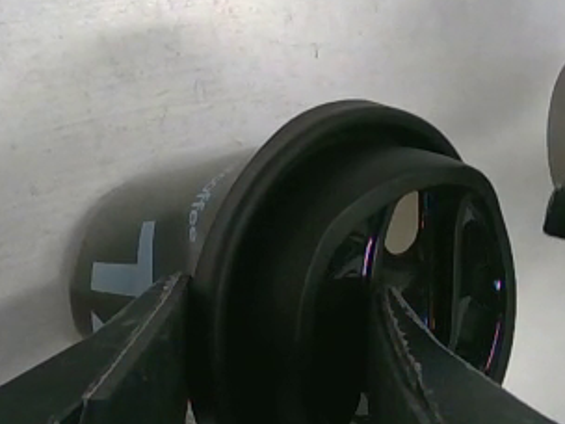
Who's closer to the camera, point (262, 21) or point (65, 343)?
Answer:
point (65, 343)
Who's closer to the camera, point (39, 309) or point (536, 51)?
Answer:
point (39, 309)
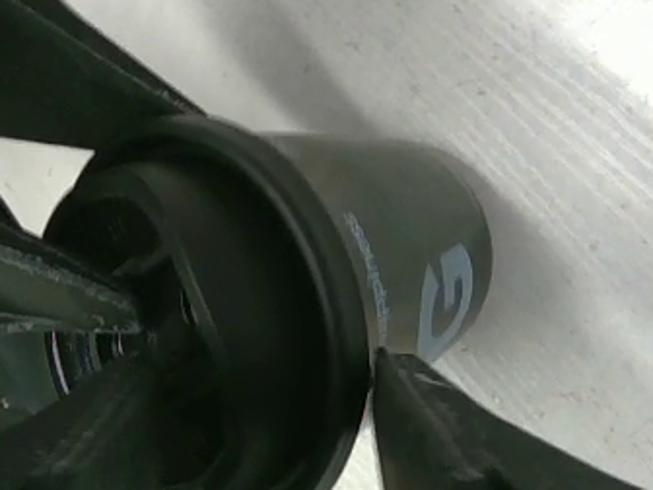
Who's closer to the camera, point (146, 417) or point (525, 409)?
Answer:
point (146, 417)
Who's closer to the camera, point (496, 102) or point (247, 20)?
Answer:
point (496, 102)
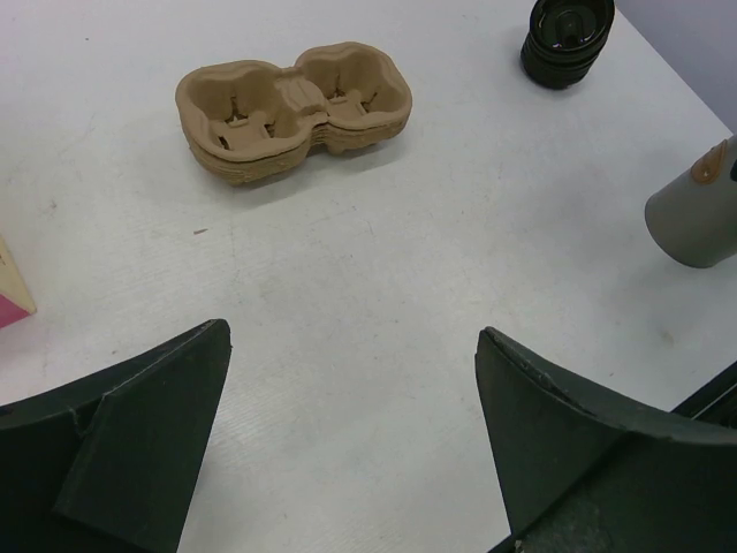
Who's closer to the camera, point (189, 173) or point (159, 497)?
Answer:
point (159, 497)
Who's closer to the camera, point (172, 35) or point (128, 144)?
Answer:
point (128, 144)
